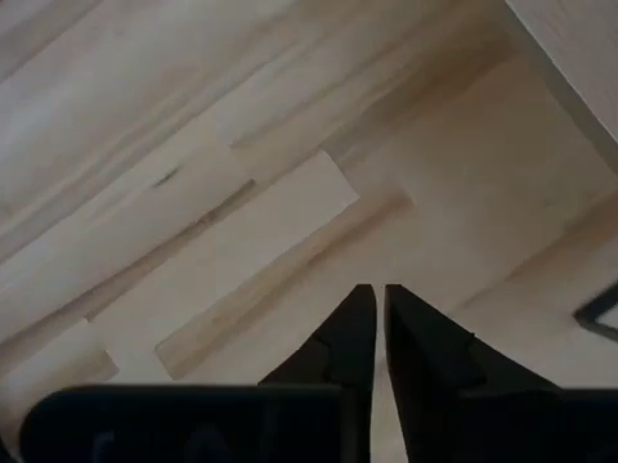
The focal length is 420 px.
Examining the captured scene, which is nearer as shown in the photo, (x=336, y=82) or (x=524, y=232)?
(x=524, y=232)

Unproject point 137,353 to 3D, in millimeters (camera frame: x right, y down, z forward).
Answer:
(-119, 85, 298)

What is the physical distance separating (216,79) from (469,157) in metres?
0.181

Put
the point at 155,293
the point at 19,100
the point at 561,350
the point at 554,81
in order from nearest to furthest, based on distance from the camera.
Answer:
the point at 554,81
the point at 561,350
the point at 155,293
the point at 19,100

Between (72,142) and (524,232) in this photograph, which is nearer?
(524,232)

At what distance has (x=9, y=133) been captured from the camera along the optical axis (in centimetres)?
32.4

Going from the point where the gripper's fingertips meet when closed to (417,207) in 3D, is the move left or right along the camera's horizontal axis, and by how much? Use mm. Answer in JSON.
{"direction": "right", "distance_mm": 52}

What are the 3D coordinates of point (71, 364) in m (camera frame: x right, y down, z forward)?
(-0.167, 0.095, 0.307)

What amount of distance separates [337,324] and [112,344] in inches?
10.66

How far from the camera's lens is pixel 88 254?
1.012ft

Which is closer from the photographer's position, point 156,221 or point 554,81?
point 554,81

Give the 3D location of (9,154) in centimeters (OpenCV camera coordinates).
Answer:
(-21.9, -5.6, 32.3)

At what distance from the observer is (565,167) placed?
9.92 inches

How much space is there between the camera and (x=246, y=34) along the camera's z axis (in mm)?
294

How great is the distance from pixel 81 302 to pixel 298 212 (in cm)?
16.8

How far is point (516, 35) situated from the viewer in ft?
0.416

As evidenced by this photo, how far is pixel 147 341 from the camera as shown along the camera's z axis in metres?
0.297

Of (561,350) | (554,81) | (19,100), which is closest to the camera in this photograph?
(554,81)

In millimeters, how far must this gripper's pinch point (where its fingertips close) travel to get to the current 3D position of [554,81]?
90

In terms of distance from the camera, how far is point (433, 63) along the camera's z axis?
0.270m

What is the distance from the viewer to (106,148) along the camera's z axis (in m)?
0.310

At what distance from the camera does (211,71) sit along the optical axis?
0.298 metres

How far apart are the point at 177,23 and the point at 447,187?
0.729 feet

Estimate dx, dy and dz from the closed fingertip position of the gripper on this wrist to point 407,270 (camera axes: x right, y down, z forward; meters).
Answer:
(0.045, 0.005, 0.159)

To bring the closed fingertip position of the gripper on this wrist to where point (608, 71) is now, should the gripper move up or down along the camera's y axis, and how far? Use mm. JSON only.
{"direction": "up", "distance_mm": 68}

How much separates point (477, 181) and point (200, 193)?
0.186 metres

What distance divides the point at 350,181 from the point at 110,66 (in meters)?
0.195
